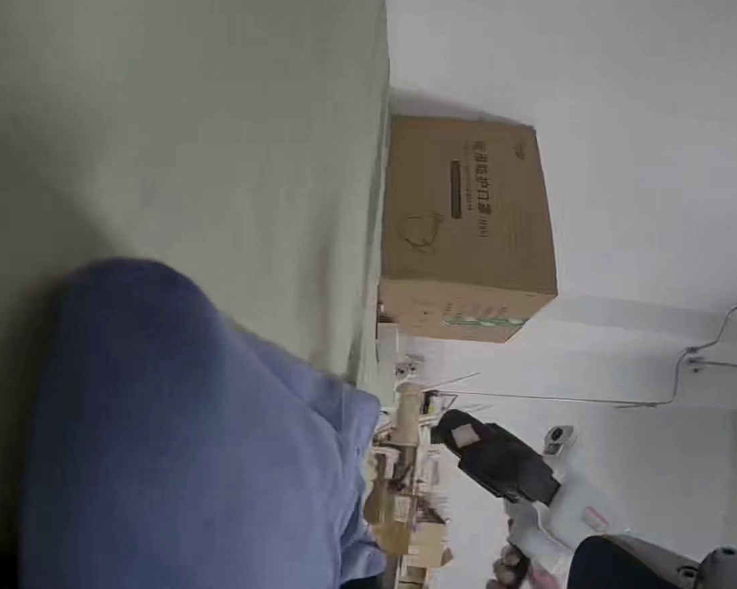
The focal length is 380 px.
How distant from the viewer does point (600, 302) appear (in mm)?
2501

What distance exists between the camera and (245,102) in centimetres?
12.7

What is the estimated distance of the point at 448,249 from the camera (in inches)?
39.83

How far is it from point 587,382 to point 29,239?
12.683 ft

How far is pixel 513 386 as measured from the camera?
324.5 centimetres

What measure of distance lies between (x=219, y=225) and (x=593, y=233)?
1949mm

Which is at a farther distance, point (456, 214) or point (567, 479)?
point (456, 214)

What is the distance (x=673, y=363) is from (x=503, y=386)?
1.863m

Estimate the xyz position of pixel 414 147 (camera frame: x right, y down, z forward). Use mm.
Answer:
(142, -462, 1146)

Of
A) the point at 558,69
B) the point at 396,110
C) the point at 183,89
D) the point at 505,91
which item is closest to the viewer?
the point at 183,89

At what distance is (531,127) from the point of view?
3.809ft

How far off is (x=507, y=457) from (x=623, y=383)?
12.185 ft

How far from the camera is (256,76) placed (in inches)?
5.28

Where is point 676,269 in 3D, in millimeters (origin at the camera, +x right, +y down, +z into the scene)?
(1768, -229, 1761)

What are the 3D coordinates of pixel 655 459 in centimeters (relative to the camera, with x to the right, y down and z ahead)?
(298.7, 153.9, 295.4)

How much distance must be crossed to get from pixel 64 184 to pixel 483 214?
3.555 feet

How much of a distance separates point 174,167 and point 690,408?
4.782m

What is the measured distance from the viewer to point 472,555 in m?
2.849

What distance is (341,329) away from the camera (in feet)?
1.257

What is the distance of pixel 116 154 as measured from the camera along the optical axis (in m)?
0.067

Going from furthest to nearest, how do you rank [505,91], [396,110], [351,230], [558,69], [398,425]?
1. [398,425]
2. [396,110]
3. [505,91]
4. [558,69]
5. [351,230]

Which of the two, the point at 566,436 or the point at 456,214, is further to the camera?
the point at 456,214

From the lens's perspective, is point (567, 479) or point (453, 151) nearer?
point (567, 479)
